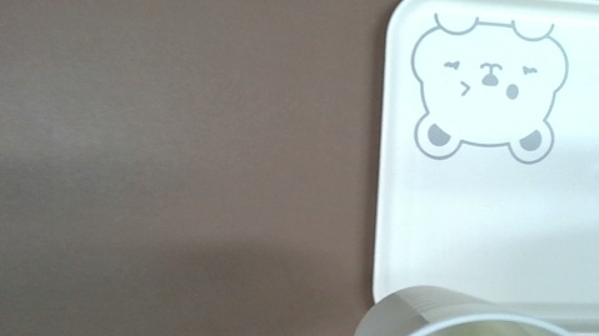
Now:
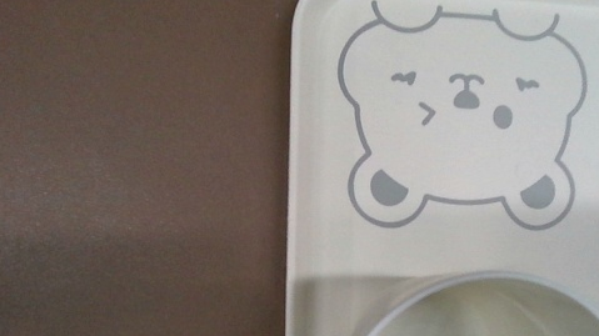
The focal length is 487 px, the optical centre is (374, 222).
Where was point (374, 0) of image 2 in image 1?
[436, 13]
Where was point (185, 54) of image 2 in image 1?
[316, 46]
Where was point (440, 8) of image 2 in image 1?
[477, 18]
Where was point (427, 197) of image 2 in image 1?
[462, 142]
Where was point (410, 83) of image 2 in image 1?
[456, 68]
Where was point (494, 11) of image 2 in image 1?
[512, 21]
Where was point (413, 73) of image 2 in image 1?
[458, 61]
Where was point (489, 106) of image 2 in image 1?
[504, 84]
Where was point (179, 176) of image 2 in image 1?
[312, 124]
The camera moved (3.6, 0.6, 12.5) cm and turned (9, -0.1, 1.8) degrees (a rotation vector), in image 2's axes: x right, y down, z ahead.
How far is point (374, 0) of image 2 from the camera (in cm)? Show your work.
In image 1: (436, 13)
Lens distortion: small
Corrected for the turn = (436, 13) rotated by (-9, 0.1, -1.8) degrees = (429, 97)
Parallax in y = 97 - 0 = 97 px
Pixels from centre = 97 - 222 = -125 px
Depth = (focal length * move down - pixels from centre * move ahead) / parallax = (487 * 0.6 - (-125) * 12.5) / 97 = (292.2 - (-1562.5)) / 97 = 1854.7 / 97 = 19.1 cm
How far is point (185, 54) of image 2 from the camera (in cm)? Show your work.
In image 1: (316, 46)
Lens distortion: small
Corrected for the turn = (316, 46) rotated by (-9, 0.1, -1.8) degrees = (315, 130)
Parallax in x = 315 - 185 = 130 px
Pixels from centre = 315 - 374 = -59 px
Depth = (focal length * move right - pixels from centre * move ahead) / parallax = (487 * 3.6 - (-59) * 12.5) / 130 = (1753.2 - (-737.5)) / 130 = 2490.7 / 130 = 19.2 cm
